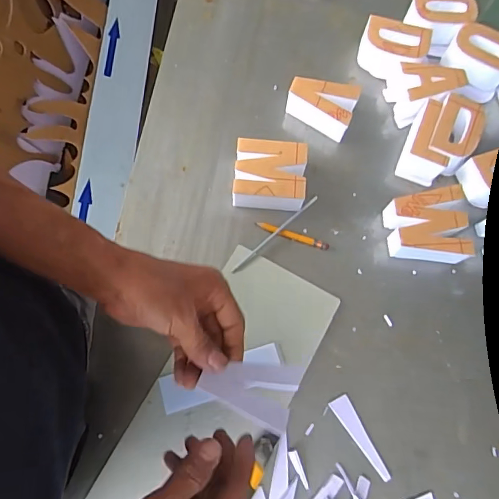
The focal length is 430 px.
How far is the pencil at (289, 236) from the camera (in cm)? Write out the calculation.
Opposite edges: (256, 224), (329, 247)
Physical size across the line of sight ≈ 9.2 cm
Size in the image = √((329 - 256)² + (247 - 224)²) = 77 px
Distance = focal length × physical size / size in the image = 430 × 9.2 / 77 = 51.4 cm
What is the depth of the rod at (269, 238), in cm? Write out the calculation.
Opposite edges: (232, 272), (316, 196)
Physical size across the line of sight ≈ 13.6 cm
Size in the image = √((316 - 232)² + (272 - 196)²) = 113 px
Distance = focal length × physical size / size in the image = 430 × 13.6 / 113 = 51.8 cm
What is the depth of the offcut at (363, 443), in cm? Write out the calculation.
Opposite edges: (333, 399), (390, 478)
Physical size across the line of sight ≈ 10.5 cm
Size in the image = √((390 - 333)² + (478 - 399)²) = 97 px
Distance = focal length × physical size / size in the image = 430 × 10.5 / 97 = 46.5 cm
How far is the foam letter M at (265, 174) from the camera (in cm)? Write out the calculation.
Opposite edges: (233, 180), (306, 180)
Physical size across the line of sight ≈ 8.7 cm
Size in the image = 306 - 233 = 73 px
Distance = focal length × physical size / size in the image = 430 × 8.7 / 73 = 51.2 cm
